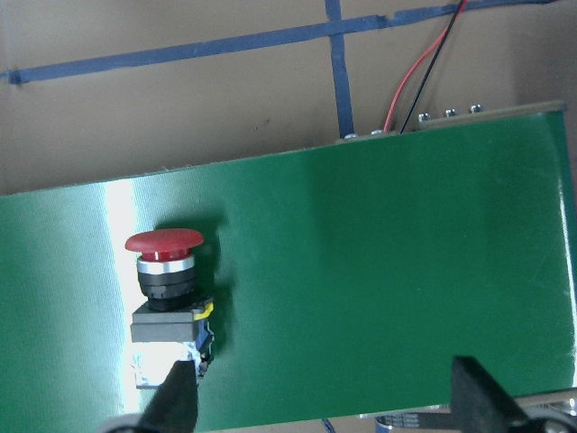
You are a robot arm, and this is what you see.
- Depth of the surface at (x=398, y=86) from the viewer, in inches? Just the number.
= 11.5
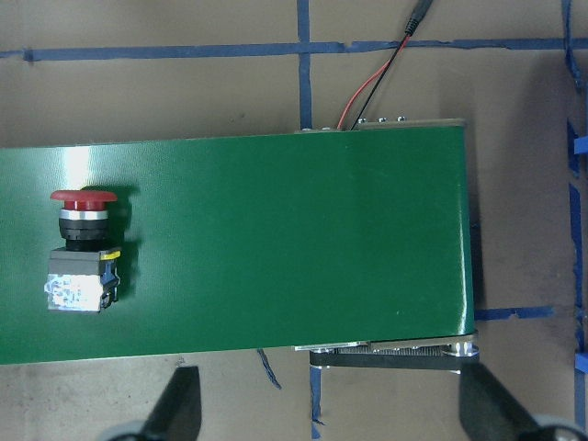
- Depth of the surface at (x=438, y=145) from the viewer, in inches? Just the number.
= 12.1
